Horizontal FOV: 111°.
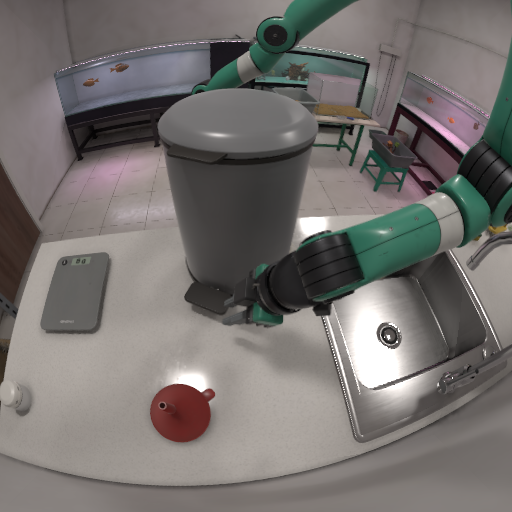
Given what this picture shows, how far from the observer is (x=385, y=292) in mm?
805

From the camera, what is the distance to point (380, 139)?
2.37 metres

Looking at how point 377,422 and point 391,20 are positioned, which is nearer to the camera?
point 377,422

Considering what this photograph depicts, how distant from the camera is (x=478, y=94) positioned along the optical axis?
176.4cm

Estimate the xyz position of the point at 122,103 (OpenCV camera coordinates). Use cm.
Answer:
(-142.4, -162.7, 224.1)

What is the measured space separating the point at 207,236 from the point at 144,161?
102.34 inches

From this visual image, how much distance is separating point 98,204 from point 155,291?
2026 mm

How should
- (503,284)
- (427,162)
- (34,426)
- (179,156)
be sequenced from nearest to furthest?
1. (179,156)
2. (34,426)
3. (503,284)
4. (427,162)

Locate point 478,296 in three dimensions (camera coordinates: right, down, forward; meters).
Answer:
(0.679, 0.124, 0.599)

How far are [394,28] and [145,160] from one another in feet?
12.26

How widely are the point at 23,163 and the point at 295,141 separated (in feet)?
8.56

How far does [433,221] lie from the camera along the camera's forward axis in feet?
0.74

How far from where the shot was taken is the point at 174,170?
35.4 cm

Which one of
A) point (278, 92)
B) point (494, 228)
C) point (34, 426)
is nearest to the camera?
point (34, 426)

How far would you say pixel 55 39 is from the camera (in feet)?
5.26

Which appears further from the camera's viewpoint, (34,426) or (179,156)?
(34,426)

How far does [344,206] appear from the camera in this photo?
2224mm

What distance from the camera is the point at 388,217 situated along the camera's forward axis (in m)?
0.25

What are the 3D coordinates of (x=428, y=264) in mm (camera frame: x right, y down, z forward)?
(599, 30, 782)

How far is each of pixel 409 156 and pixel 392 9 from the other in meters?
2.31

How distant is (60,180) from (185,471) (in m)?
3.11

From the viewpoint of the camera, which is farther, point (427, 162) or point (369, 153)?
point (427, 162)

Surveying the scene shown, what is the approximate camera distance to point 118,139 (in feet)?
9.57
